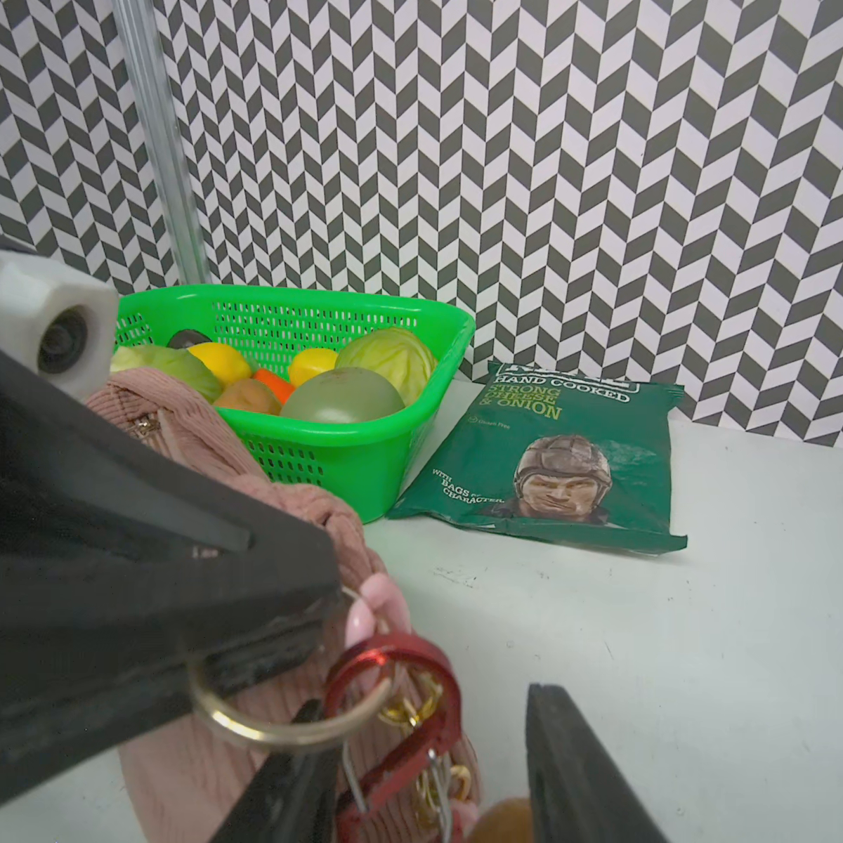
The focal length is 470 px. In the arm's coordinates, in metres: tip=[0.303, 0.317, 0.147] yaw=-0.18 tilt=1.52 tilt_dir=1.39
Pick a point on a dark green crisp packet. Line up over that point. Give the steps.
Dark green crisp packet: pixel (550, 466)
Spot straight below the gripper: (418, 710)
Error right in the image ~ 0.106 m
Error up in the image ~ 0.237 m
Image right, in the arm's axes = (cos(yaw), sin(yaw)) = (cos(-0.18), sin(-0.18)) = (0.984, -0.179)
Image up, in the arm's axes = (-sin(yaw), cos(yaw)) = (0.179, 0.984)
Move = error right * image right + error up * image up = 0.106 * (0.984, -0.179) + 0.237 * (0.179, 0.984) = (0.147, 0.214) m
New position = tip + move = (0.303, 0.317) + (0.147, 0.214) = (0.450, 0.531) m
Length of the move = sqrt(0.147**2 + 0.214**2) = 0.260 m
Lined up to begin with (within 0.02 m)? 0.260 >= 0.02, so no
